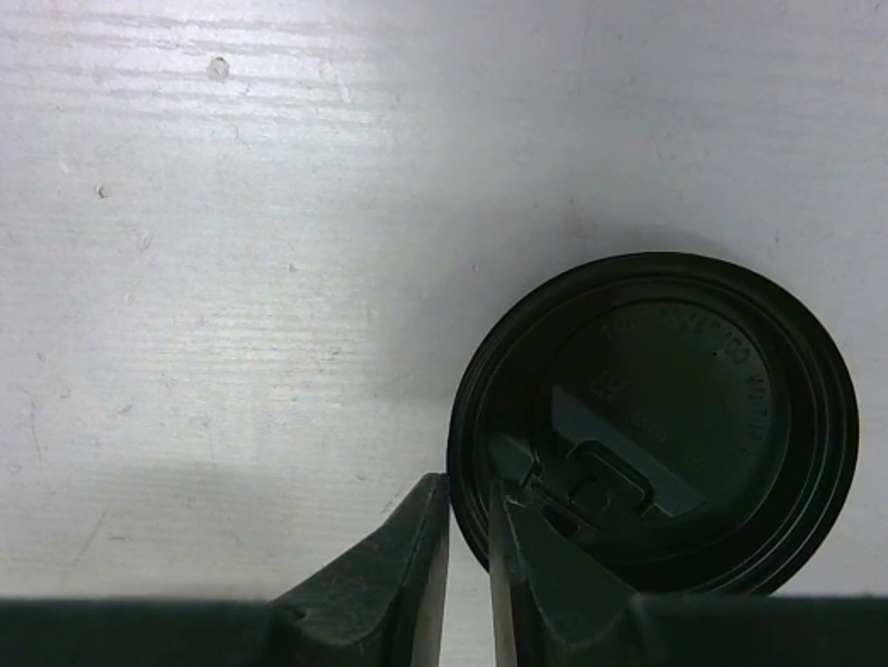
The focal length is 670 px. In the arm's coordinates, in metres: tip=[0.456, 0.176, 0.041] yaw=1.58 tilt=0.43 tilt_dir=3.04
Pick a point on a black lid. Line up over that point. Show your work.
Black lid: at (662, 395)
Where the gripper would land: (464, 467)
Error right in the picture ≈ 0.047 m
Error up in the picture ≈ 0.015 m
Picture right, in the arm's axes = (cos(yaw), sin(yaw)) = (cos(1.58), sin(1.58)) = (-0.009, 1.000)
Picture up, in the arm's axes = (-sin(yaw), cos(yaw)) = (-1.000, -0.009)
Move = error right · picture right + error up · picture up = 0.047 · (-0.009, 1.000) + 0.015 · (-1.000, -0.009) = (-0.015, 0.047) m
Goal = tip + move = (0.456, 0.176) + (-0.015, 0.047) = (0.441, 0.223) m
Length of the move = √((-0.015)² + 0.047²) = 0.049 m
Lined up before the move (within 0.02 m)? 0.049 ≥ 0.02, so no
